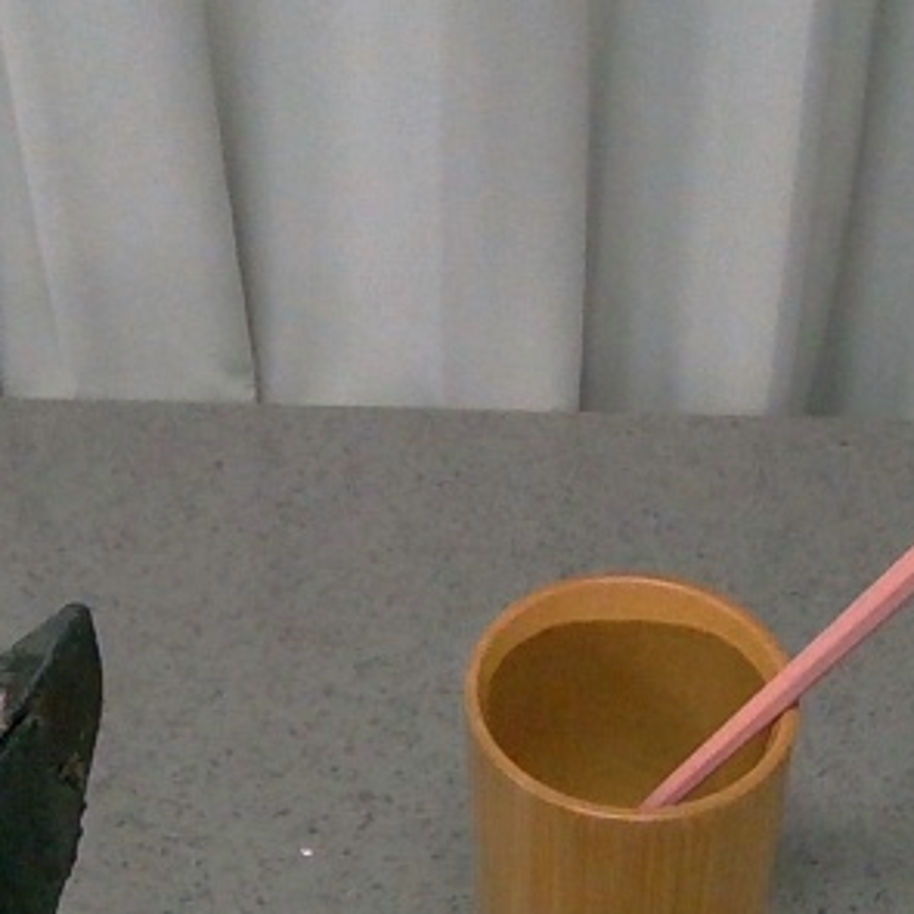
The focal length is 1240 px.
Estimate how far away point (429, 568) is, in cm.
53.6
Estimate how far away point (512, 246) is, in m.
0.600
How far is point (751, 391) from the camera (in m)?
0.647
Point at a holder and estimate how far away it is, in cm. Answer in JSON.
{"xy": [627, 834], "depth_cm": 27.7}
